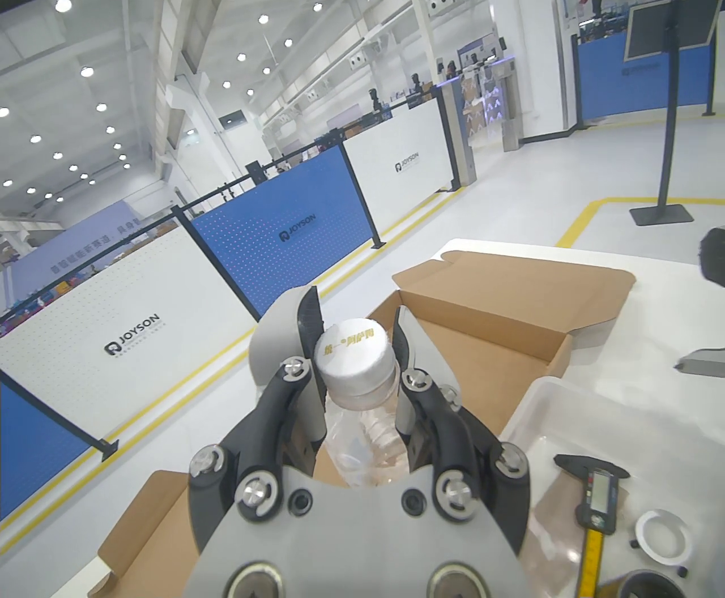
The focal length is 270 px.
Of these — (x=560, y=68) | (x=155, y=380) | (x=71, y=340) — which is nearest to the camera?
(x=71, y=340)

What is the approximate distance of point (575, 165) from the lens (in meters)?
2.593

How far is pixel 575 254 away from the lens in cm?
56.3

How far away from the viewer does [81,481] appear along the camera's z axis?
178.0 centimetres

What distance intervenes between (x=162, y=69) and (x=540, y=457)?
221.00 inches

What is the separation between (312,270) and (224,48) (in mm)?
4180

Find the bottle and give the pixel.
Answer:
[362,419]

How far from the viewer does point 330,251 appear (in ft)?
8.802

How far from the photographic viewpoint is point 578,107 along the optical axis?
319.2cm

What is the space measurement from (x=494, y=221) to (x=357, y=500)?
2684 millimetres

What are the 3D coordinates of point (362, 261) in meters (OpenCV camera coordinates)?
(0.057, -0.509, 2.764)

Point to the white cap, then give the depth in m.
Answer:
(354,357), 0.112 m

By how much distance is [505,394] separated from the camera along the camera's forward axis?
39.3 centimetres

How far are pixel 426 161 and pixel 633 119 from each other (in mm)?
2591

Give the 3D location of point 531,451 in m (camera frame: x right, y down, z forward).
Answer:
(0.215, 0.172, 0.324)

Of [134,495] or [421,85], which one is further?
[421,85]

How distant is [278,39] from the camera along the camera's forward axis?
4264 mm

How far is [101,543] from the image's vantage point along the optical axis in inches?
53.28

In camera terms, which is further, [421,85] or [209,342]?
[421,85]
